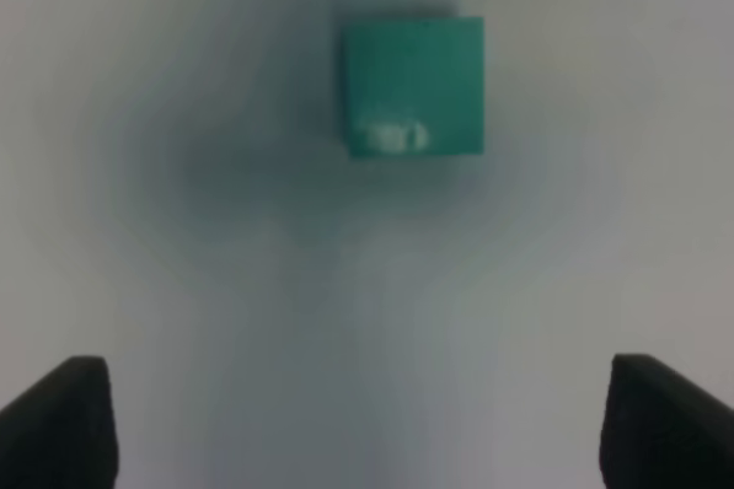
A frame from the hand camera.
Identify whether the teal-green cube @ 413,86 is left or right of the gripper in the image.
right

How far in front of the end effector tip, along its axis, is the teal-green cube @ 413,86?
11.4 centimetres

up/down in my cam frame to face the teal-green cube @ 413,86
up

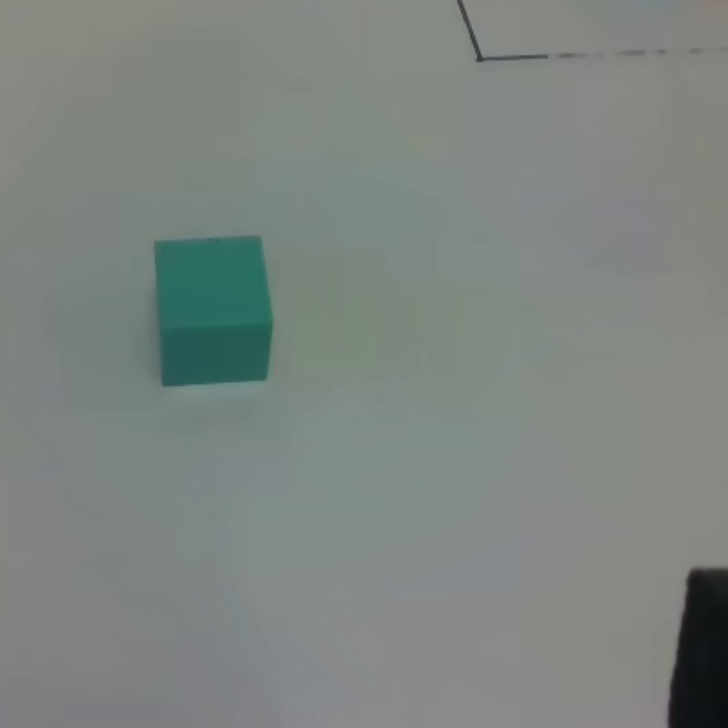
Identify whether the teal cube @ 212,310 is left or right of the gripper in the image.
left

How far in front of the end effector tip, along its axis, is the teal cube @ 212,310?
25.3 centimetres

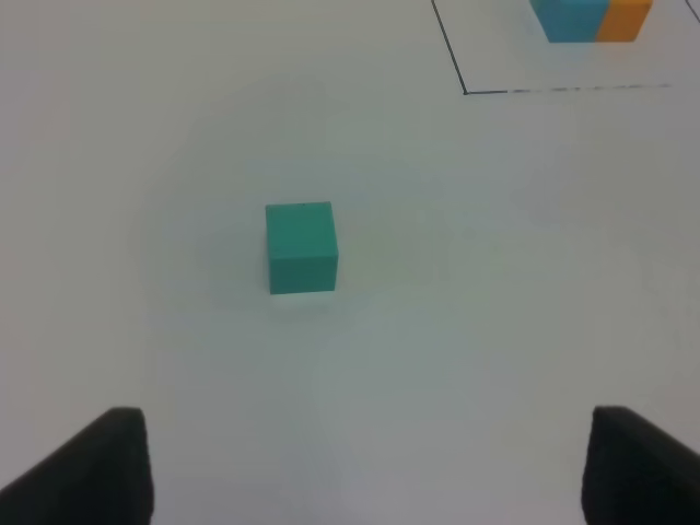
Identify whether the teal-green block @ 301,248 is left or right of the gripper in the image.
left

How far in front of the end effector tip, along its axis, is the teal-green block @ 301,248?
25.2 centimetres

